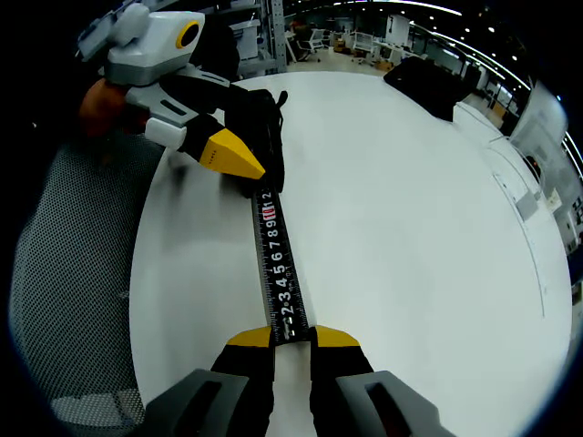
Q1. Which is closer to where the photo was taken from, the point at x=297, y=235 or the point at x=426, y=184?
[A] the point at x=426, y=184
[B] the point at x=297, y=235
A1. B

Q2. Distance of the point at x=297, y=181 from the lens?
[A] 0.373 m
[B] 0.095 m
[C] 0.189 m
A2. C

Q3. The point at x=437, y=159 is how far from the camera?
[A] 0.211 m
[B] 0.319 m
[C] 0.482 m
[D] 0.729 m
A3. A

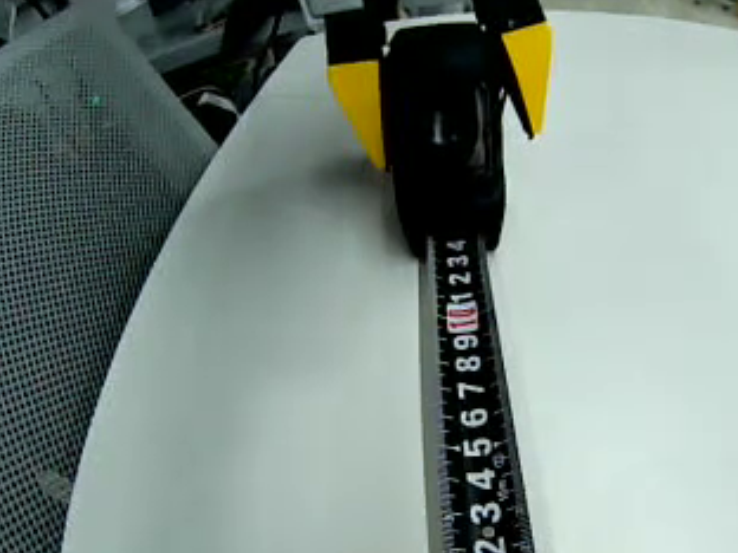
Q4. Which is closer to where the photo was taken from, the point at x=715, y=452 or the point at x=547, y=263?
[A] the point at x=715, y=452
[B] the point at x=547, y=263
A4. A

Q5. Distance of the point at x=192, y=317 from the lens?
[A] 0.215 m
[B] 0.104 m
A5. A

Q6. The point at x=88, y=350 is how far from the camera?
[A] 0.228 m
[B] 0.104 m
A6. A

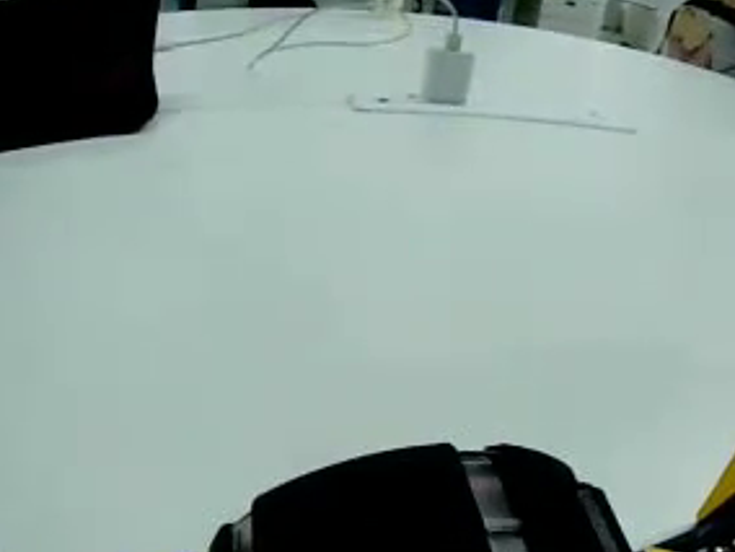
Q7. Which is closer to where the photo was taken from, the point at x=280, y=247 or the point at x=260, y=45?
[A] the point at x=260, y=45
[B] the point at x=280, y=247
A7. B

Q8. Distance of the point at x=573, y=133 from the lens?
[A] 0.069 m
[B] 0.259 m
[C] 0.501 m
[D] 0.134 m
A8. C

Q9. The point at x=91, y=234 is how far from the camera?
[A] 0.079 m
[B] 0.292 m
[C] 0.189 m
[D] 0.122 m
A9. B

